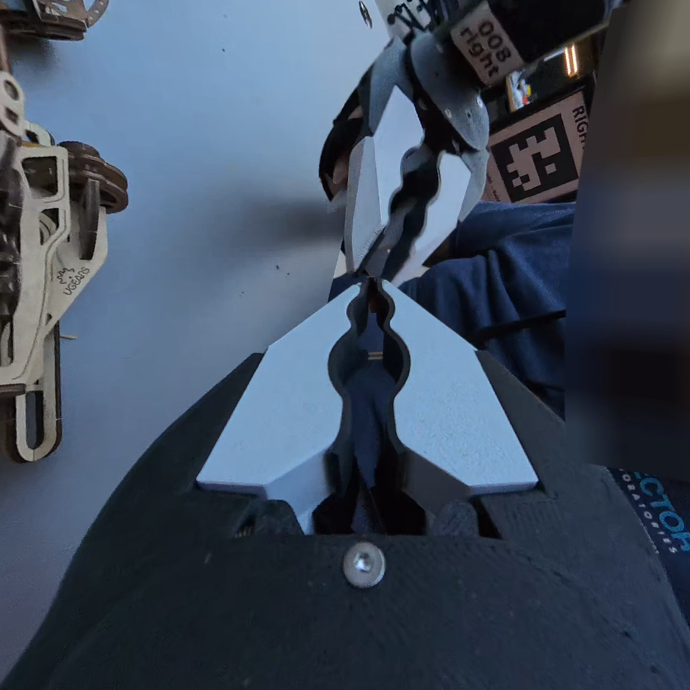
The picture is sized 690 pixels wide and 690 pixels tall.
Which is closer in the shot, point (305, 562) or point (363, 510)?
point (305, 562)

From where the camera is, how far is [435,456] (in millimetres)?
69

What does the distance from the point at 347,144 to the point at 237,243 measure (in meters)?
0.096

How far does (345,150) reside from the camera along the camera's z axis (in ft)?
0.667

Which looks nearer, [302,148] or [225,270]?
[225,270]

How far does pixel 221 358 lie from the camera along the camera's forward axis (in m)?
0.221

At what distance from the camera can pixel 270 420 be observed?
80mm

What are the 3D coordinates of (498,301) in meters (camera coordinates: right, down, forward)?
(0.153, -0.043, 0.334)

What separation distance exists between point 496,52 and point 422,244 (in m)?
0.127

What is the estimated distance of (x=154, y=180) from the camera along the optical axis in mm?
200

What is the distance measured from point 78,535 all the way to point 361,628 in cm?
16.0

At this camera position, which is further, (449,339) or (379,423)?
(379,423)

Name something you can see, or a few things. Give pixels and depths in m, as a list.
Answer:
- grey table (226, 123): 0.245 m

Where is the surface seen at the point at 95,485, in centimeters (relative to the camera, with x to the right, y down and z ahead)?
(-10.3, 5.8, 16.5)

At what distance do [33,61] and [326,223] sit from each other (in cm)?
20.6

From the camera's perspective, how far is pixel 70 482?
0.158m

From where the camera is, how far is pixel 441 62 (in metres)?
0.188

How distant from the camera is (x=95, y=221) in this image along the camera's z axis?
130mm
